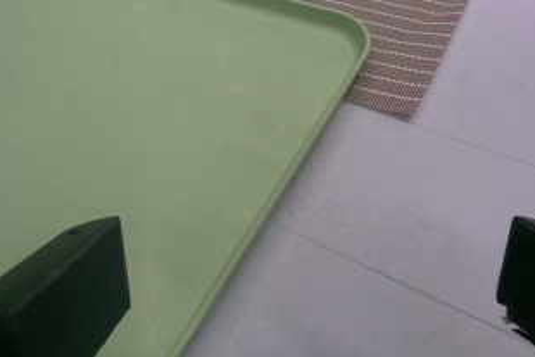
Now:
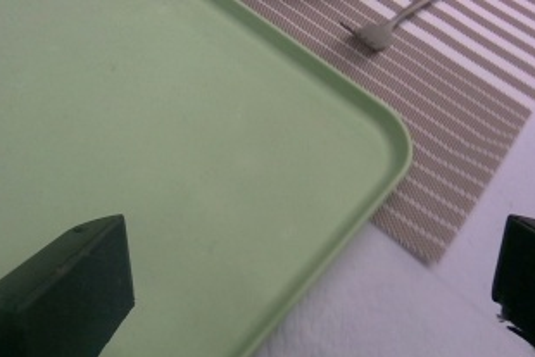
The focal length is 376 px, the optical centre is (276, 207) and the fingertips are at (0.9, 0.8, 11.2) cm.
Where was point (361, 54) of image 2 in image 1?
out of view
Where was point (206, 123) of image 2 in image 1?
[198, 72]
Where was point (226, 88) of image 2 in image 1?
[208, 43]
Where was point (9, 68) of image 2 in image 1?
[41, 82]
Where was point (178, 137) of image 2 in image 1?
[179, 87]
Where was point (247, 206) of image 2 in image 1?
[245, 118]
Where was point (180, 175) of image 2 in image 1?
[187, 112]
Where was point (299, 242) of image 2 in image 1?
[292, 131]
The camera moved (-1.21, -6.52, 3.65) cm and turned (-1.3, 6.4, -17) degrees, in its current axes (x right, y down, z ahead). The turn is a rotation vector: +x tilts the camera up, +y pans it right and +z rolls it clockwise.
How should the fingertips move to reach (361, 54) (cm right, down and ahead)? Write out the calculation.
Match in image 1: out of view, so can't triangulate
Depth by eye ≈ 25.6 cm
Right of the camera ≈ 5.8 cm
Down from the camera ≈ -10.6 cm
Offset = (right, down, depth) − fingertips = (5.8, -10.6, 25.6) − (0.9, 0.8, 11.2) = (4.9, -11.4, 14.4) cm
Would closing now pinch that exact spot? no
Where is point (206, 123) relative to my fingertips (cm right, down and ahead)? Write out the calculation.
Match in image 1: (198, 72)
Lens distortion: small
Without the rotation = (198, 72) rotated by (1.3, -6.4, 17) degrees = (199, 35)
Disparity in y = 35 − 123 = -88 px
Pixels from centre = 35 − 207 = -172 px
Depth = (focal length × move down − pixels from centre × move ahead) / disparity = (376 × (-6.52) − (-172) × 3.65) / (-88) = (-2451.52 − (-627.8)) / (-88) = -1823.72 / (-88) = 20.7 cm
Right of the camera = (x − centre x) × depth / focal length = (206 − 276) × 20.7 / 376 = -3.9 cm
Down from the camera = (y − centre y) × depth / focal length = (123 − 207) × 20.7 / 376 = -4.6 cm
Offset = (right, down, depth) − fingertips = (-3.9, -4.6, 20.7) − (0.9, 0.8, 11.2) = (-4.8, -5.4, 9.5) cm
Would closing now pinch that exact spot? no
